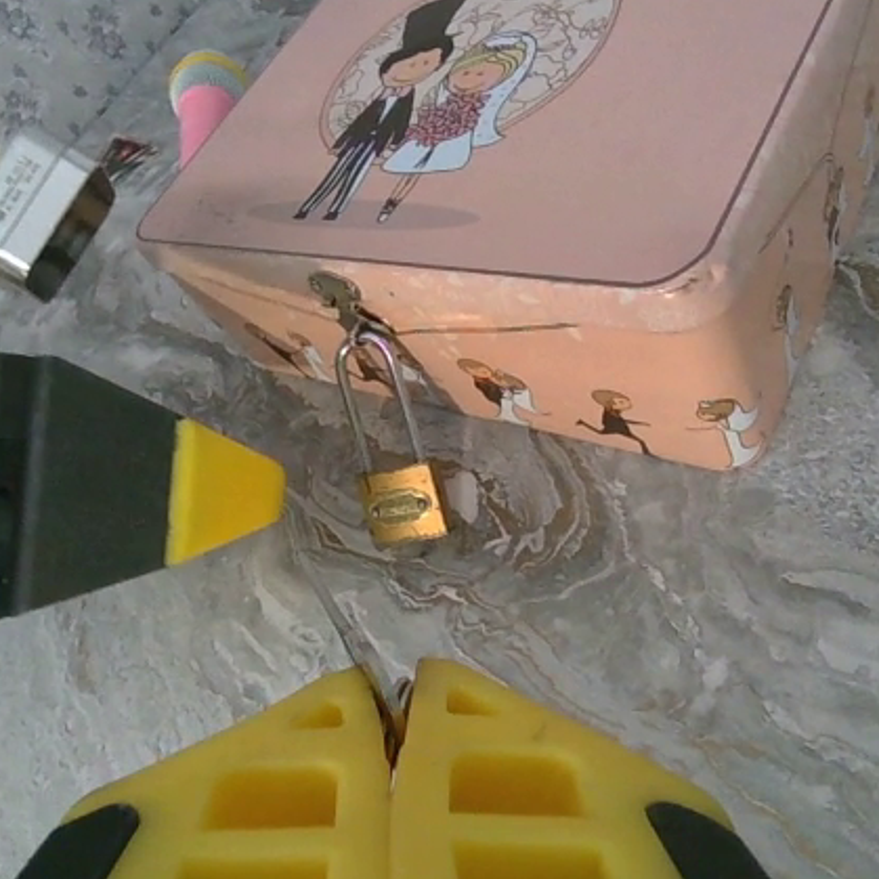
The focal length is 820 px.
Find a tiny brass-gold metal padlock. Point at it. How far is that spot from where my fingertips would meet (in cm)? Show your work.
Where the fingertips would meet: pixel (391, 716), depth ≈ 9.3 cm
Tiny brass-gold metal padlock: pixel (405, 510), depth ≈ 27.5 cm
Ahead = object depth − fingertip depth = 27.5 − 9.3 = 18.2 cm
Right of the fingertips ≈ 0.7 cm
Down from the fingertips ≈ 0.0 cm
Straight-line distance = √(ahead² + right² + down²) = √(18.2² + 0.7² + 0.0²) = 18.2 cm
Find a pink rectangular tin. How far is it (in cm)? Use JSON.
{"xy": [577, 154], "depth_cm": 23.3}
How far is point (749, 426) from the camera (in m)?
0.233
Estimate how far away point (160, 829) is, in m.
0.061
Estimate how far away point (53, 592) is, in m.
0.184
